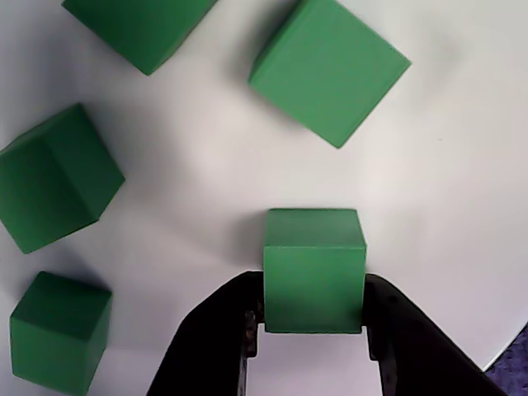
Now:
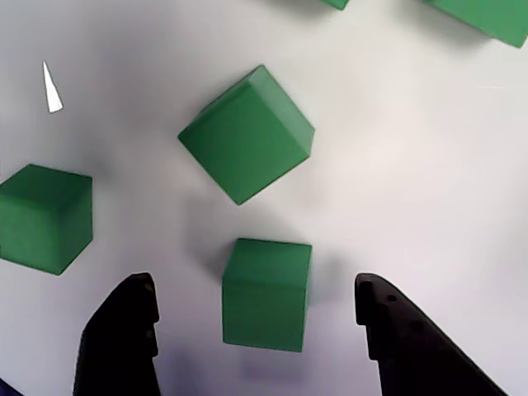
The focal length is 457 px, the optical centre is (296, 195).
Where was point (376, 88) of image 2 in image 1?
[185, 154]
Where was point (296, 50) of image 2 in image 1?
[113, 104]
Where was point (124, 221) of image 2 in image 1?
out of view
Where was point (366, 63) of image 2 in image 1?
[178, 126]
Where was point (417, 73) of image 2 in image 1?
[230, 144]
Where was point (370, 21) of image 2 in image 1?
[190, 82]
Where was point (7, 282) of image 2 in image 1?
out of view
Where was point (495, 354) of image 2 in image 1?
out of view
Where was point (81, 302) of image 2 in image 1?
out of view
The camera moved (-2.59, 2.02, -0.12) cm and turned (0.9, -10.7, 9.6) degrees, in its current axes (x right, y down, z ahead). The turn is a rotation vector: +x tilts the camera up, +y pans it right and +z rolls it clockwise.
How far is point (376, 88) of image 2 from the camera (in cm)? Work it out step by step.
Match in image 1: (185, 154)
Lens distortion: small
Corrected for the turn = (185, 154) rotated by (-0.9, 10.7, -9.6) degrees = (268, 174)
Parallax in x = 268 - 376 = -108 px
Pixels from centre = 268 - 296 = -28 px
Depth = (focal length * move right - pixels from centre * move ahead) / parallax = (457 * (-2.59) - (-28) * (-0.12)) / (-108) = (-1183.63 - 3.36) / (-108) = -1186.99 / (-108) = 11.0 cm
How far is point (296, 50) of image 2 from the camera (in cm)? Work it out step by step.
Match in image 1: (113, 104)
Lens distortion: too large to triangulate
Depth by eye ~ 10.0 cm
